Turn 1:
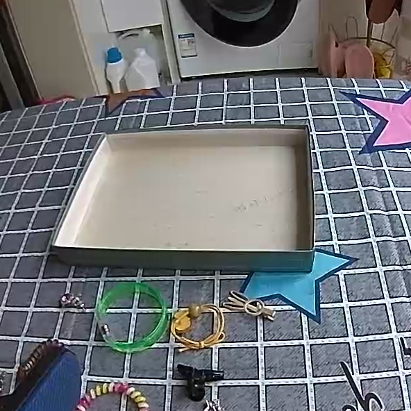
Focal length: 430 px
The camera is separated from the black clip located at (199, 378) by 14 inches.
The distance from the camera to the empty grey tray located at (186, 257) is 17 inches.
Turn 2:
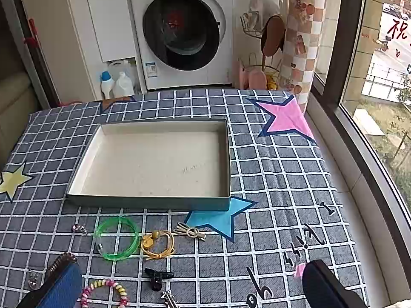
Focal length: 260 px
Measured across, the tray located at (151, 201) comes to 12 inches.
